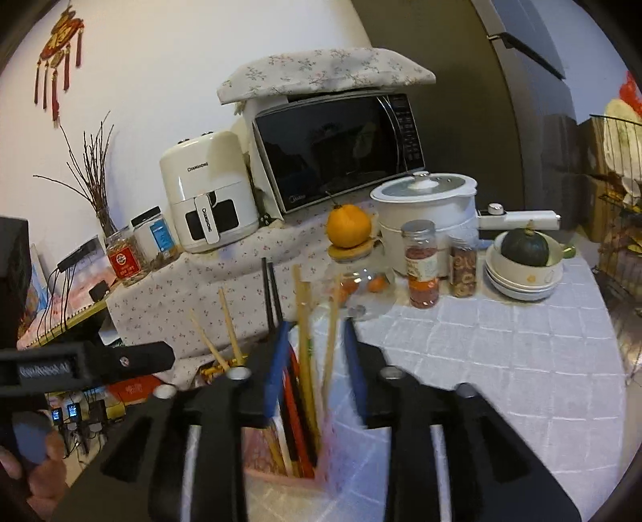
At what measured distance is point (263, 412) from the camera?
6.6cm

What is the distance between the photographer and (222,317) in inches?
24.15

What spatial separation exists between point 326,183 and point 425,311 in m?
0.367

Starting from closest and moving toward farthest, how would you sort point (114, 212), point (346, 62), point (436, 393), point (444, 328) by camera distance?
point (436, 393)
point (444, 328)
point (346, 62)
point (114, 212)

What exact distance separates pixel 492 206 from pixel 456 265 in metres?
0.175

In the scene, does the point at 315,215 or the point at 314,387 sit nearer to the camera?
the point at 314,387

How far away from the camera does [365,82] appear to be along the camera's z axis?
1.603 feet

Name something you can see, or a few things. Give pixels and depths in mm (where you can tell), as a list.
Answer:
- black chopsticks [270,293]
- holder [277,466]: 180 mm
- microwave [337,149]: 547 mm
- white pot [427,209]: 387 mm
- standing wooden chopsticks [305,333]: 177 mm
- green squash [524,261]: 295 mm

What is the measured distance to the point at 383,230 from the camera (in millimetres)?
491

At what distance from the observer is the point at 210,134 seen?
0.504m

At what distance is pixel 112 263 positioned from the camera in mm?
501

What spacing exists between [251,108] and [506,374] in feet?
2.299

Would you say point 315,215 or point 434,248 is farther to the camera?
point 315,215

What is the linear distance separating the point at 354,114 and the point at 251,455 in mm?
671

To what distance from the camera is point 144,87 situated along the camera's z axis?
541 millimetres

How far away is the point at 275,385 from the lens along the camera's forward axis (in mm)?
83

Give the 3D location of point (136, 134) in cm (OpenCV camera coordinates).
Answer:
(-62.9, -45.9, 60.1)

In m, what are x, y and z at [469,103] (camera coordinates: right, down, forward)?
(0.465, -0.492, 0.521)
